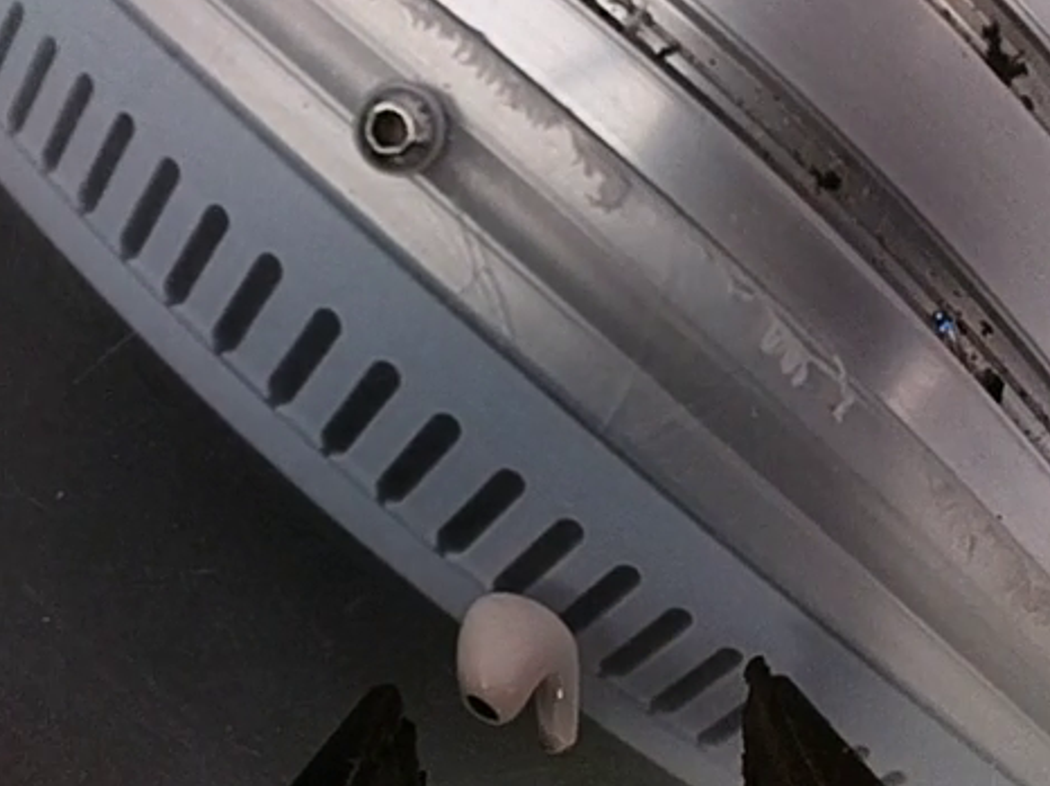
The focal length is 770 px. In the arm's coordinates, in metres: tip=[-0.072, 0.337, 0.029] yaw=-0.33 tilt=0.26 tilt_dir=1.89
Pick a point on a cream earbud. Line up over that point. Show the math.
Cream earbud: at (517, 654)
Spot straight below the gripper: (595, 646)
Gap right in the picture ≈ -0.009 m
Gap up in the picture ≈ 0.005 m
Picture right, in the arm's axes = (cos(yaw), sin(yaw)) = (cos(-0.33), sin(-0.33)) = (0.946, -0.324)
Picture up, in the arm's axes = (-sin(yaw), cos(yaw)) = (0.324, 0.946)
Move = gap right × picture right + gap up × picture up = -0.009 × (0.946, -0.324) + 0.005 × (0.324, 0.946) = (-0.007, 0.008) m
Goal = tip + move = (-0.072, 0.337) + (-0.007, 0.008) = (-0.079, 0.345) m
Length of the move = √((-0.007)² + 0.008²) = 0.011 m
Lined up to begin with (within 0.02 m)? 0.011 < 0.02, so yes
